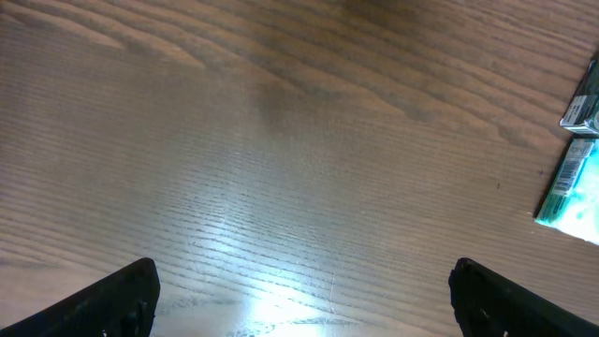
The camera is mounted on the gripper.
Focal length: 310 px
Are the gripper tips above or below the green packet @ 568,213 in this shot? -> below
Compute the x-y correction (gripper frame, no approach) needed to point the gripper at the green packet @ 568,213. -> right by 8.2 inches, down by 2.4 inches
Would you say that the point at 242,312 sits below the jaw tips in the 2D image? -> yes
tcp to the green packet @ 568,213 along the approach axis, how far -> 4.9 inches
